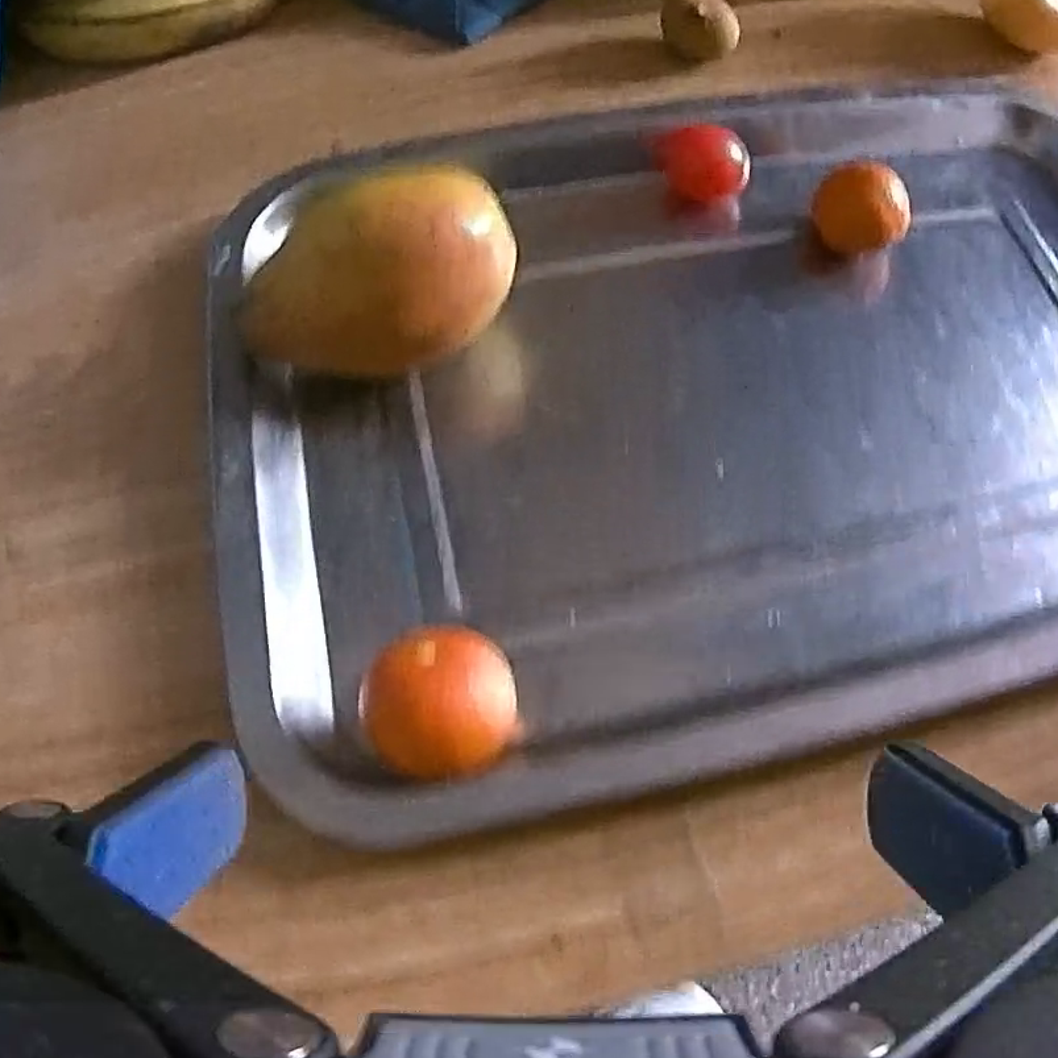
Operator: Which object, the small orange fruit located at column 861, row 208 or the mango located at column 382, row 266, has the smaller real-world dimensions?
Robot: The small orange fruit
Operator: Seen from the wrist camera, is moving the mango located at column 382, row 266 toward the small orange fruit located at column 861, row 208 a move to the right or to the left?
Robot: Right
Operator: For a robot that picked up the red tomato located at column 704, row 162, which way would it carry it to reach the mango located at column 382, row 266, left or right in the frame?
Robot: Left
